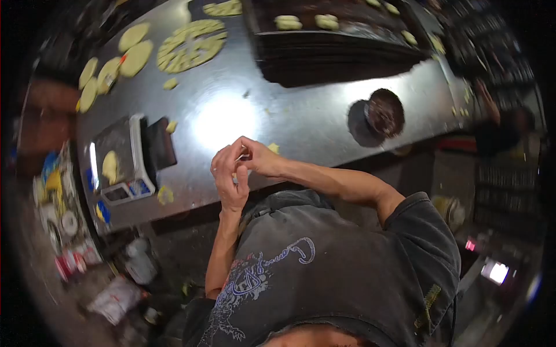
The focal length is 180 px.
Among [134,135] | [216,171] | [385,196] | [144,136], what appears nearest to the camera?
[385,196]

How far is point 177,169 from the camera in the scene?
61.3cm

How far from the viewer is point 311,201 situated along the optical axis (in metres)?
0.521

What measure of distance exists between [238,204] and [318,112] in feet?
1.512

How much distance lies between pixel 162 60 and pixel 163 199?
0.630m

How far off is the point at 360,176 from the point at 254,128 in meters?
0.407

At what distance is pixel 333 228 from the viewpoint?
0.267m

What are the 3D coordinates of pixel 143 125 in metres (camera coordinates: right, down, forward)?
(-0.601, -0.230, 0.583)

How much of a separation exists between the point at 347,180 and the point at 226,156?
263 millimetres

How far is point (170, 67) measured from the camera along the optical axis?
21.65 inches

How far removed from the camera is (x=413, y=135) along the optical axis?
2.234 ft

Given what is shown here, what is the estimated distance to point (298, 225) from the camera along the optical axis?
0.316 m

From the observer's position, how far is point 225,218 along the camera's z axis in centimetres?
39.0

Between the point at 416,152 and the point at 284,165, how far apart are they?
7.242 feet

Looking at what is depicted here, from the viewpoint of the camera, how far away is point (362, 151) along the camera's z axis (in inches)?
25.80

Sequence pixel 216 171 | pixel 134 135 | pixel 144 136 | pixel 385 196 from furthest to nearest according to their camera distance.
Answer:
pixel 144 136 > pixel 134 135 > pixel 216 171 > pixel 385 196

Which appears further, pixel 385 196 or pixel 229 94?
pixel 229 94

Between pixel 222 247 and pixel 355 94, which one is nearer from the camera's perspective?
pixel 222 247

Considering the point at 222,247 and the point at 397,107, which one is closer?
the point at 222,247

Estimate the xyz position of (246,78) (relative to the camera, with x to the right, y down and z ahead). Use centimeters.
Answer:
(-12.9, -38.2, 60.1)

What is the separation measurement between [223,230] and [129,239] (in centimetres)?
160.0

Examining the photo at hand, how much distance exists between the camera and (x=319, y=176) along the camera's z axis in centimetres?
37.8

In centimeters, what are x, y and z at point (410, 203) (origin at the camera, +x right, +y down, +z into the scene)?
(19.5, 3.8, 21.3)
